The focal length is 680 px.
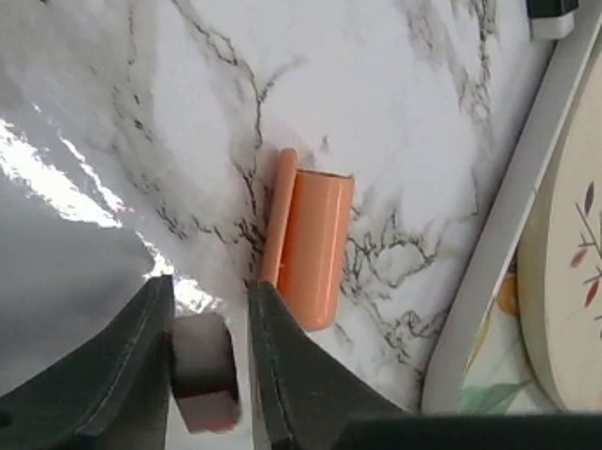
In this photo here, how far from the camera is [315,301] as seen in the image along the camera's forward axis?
16.9 centimetres

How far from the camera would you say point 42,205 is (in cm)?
13.7

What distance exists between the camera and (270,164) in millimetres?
178

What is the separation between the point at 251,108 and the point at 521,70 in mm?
126

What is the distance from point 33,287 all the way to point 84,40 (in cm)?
5.3

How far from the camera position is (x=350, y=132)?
0.645 feet

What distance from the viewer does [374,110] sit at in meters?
0.202

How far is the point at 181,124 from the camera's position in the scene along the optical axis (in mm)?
157

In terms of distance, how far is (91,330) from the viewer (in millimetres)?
150

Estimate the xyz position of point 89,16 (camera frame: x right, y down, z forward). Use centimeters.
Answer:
(-4.4, -4.3, 13.6)

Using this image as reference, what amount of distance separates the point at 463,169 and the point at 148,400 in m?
0.160

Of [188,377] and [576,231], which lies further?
[576,231]

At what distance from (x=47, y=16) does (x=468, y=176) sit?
15.7 centimetres

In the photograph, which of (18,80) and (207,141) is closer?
(18,80)

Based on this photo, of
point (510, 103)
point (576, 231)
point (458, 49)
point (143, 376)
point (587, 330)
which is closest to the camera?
point (143, 376)

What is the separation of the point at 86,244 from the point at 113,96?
0.033m

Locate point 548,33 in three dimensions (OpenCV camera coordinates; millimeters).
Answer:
(88, -68, 248)

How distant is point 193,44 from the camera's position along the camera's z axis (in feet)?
0.508

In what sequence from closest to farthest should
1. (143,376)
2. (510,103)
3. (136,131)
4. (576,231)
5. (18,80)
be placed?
(143,376), (18,80), (136,131), (510,103), (576,231)

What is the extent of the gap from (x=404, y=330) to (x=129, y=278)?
0.360ft

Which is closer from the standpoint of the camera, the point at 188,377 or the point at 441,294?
the point at 188,377

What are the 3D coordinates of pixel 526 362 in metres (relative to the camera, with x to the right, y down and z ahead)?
(0.091, 0.056, 0.286)

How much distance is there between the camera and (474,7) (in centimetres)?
22.7
